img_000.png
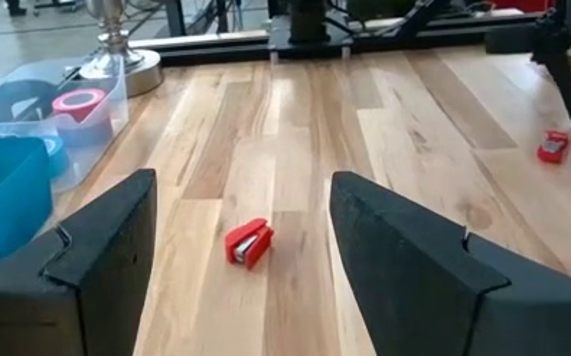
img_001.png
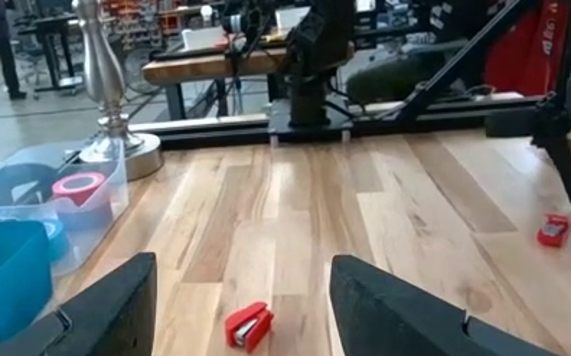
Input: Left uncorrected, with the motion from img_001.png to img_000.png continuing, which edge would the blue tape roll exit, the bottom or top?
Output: top
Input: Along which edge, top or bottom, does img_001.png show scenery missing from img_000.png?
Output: top
